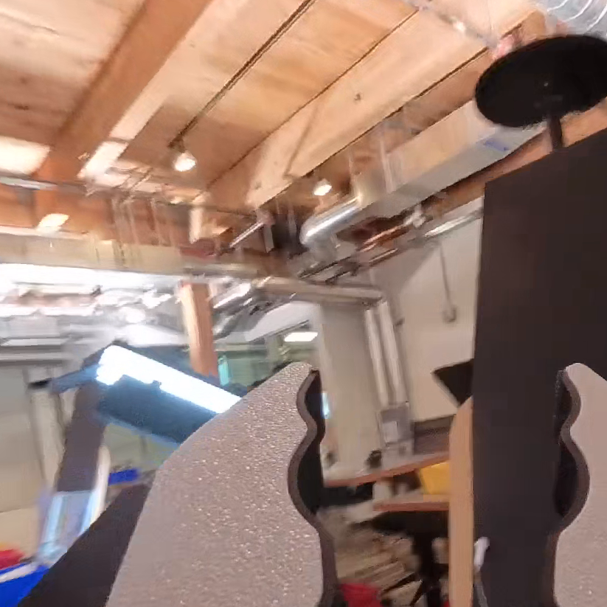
Prompt: Is point (9, 142) farther from the camera than point (385, 70)? Yes or no?
Response: yes

Prompt: At what distance from the camera does point (181, 523) appear?
Response: The camera is 0.09 metres from point (181, 523).

Prompt: Please tell me the depth of point (183, 133) as seen from the camera.
Response: Depth: 4.95 metres.

Prompt: camera to point (480, 276) longer than camera to point (338, 9)? Yes or no?
Response: no

Prompt: What's the as-the-crow-flies distance from point (338, 9) to point (385, 70)?
Response: 0.43 metres

Prompt: how far between point (183, 133) and point (9, 142)
Response: approx 1.16 metres

Prompt: What's the camera depth reading for point (99, 32)?
Response: Point (99, 32) sits about 3.91 metres away.

